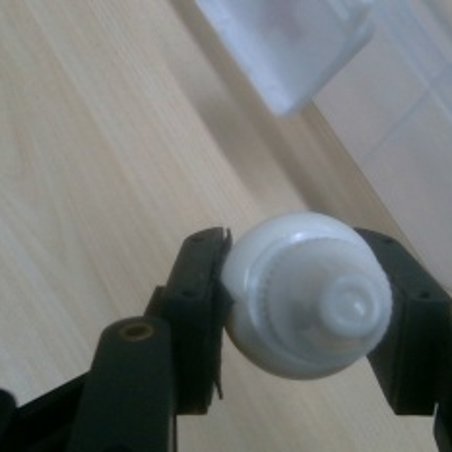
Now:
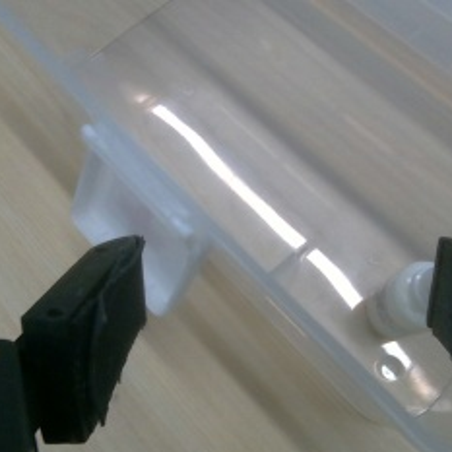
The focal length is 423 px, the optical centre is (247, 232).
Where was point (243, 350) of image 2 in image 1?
[326, 192]
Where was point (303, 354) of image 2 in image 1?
[385, 208]
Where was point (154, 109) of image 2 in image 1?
out of view
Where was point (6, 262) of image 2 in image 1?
[89, 53]
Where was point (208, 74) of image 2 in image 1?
out of view
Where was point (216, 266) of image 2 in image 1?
[312, 104]
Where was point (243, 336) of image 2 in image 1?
[328, 179]
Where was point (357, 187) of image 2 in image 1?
out of view
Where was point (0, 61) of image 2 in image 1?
out of view
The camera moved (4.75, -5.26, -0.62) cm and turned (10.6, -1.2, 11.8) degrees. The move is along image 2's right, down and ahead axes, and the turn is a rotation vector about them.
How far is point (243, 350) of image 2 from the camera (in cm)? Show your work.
Match in image 1: (326, 192)
Lens distortion: small
Without the rotation = (326, 192) rotated by (-10.6, 1.2, -11.8) degrees = (333, 254)
Parallax in y = 254 - 350 = -96 px
Pixels from centre = 254 - 232 = 22 px
Depth = (focal length * move down - pixels from centre * move ahead) / parallax = (423 * (-5.26) - 22 * (-0.62)) / (-96) = (-2224.98 - (-13.64)) / (-96) = -2211.34 / (-96) = 23.0 cm
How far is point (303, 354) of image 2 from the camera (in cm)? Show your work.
Match in image 1: (385, 208)
Lens distortion: small
Without the rotation = (385, 208) rotated by (-10.6, 1.2, -11.8) degrees = (395, 257)
Parallax in y = 257 - 354 = -97 px
Pixels from centre = 257 - 232 = 25 px
Depth = (focal length * move down - pixels from centre * move ahead) / parallax = (423 * (-5.26) - 25 * (-0.62)) / (-97) = (-2224.98 - (-15.5)) / (-97) = -2209.48 / (-97) = 22.8 cm
